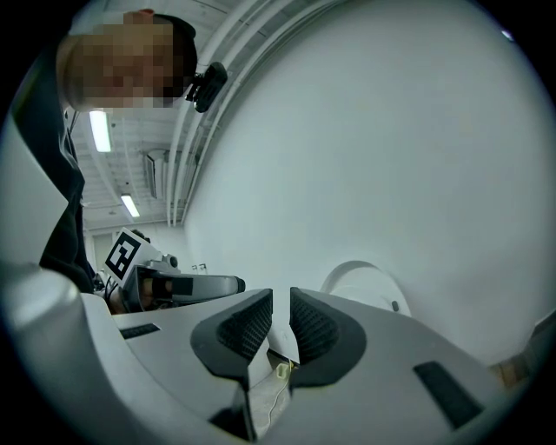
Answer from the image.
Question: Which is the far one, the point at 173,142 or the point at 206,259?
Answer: The point at 206,259.

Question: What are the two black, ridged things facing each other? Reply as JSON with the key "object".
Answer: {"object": "gripper fingers"}

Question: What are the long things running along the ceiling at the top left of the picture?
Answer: They look like white pipes running along the ceiling.

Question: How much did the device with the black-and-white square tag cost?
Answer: Can't tell from the photo.

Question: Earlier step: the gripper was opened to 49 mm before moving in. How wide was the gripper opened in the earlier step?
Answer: The gripper was opened to 49 mm.

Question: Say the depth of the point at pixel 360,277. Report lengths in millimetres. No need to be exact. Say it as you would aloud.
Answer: Four hundred thirty-four millimetres.

